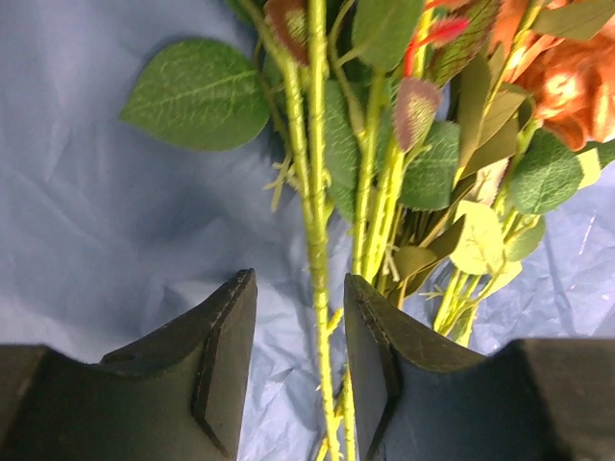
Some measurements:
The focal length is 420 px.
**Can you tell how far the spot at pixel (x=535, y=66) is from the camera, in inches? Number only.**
6.3

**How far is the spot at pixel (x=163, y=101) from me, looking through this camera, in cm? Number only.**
10.9

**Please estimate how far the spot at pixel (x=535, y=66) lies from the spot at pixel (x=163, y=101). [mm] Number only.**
141

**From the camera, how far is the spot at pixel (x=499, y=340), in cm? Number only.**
26.3

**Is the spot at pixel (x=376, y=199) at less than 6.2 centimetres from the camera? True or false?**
False.

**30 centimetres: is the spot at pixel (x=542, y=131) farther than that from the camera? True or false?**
False.

